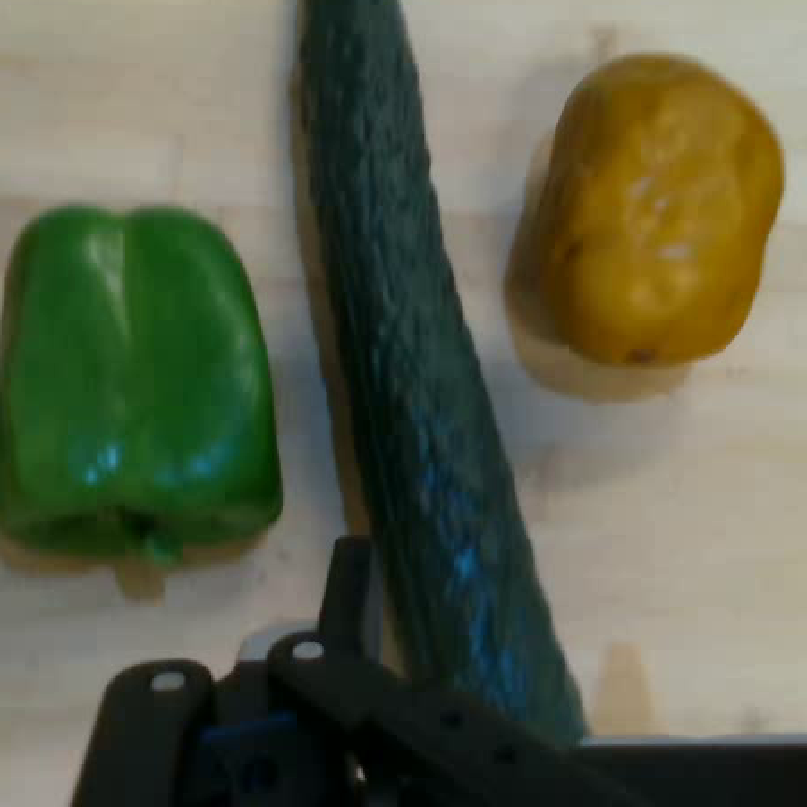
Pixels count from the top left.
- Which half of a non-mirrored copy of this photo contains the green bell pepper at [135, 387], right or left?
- Left.
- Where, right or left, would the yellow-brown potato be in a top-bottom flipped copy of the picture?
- Right.
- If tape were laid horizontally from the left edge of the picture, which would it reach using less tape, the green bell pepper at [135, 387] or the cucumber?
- The green bell pepper.
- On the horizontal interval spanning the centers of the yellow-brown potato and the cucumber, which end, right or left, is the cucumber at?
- Left.
